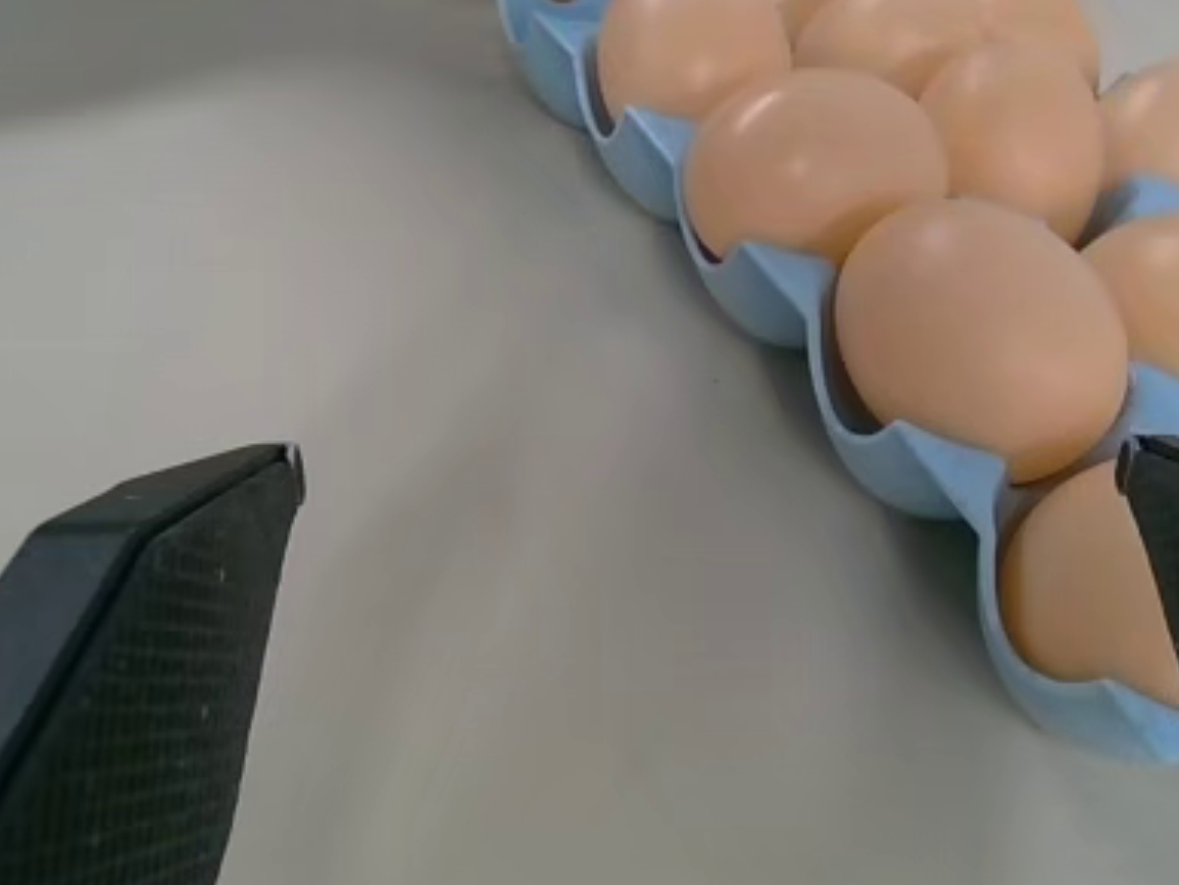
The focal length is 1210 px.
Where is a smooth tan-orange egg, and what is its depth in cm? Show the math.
Position in the image: (975, 323)
Opposite edges: (842, 269), (1125, 394)
Apparent size = sqrt((1125 - 842)^2 + (394 - 269)^2) = 309 px
Physical size: about 4.9 cm
Distance from the camera = focal length * physical size / apparent size = 1210 * 4.9 / 309 = 19.2 cm
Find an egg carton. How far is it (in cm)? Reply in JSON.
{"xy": [773, 292], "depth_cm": 21.4}
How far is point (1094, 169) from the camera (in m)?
0.248
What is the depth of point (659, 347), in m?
0.244
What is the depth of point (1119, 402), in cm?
19.5
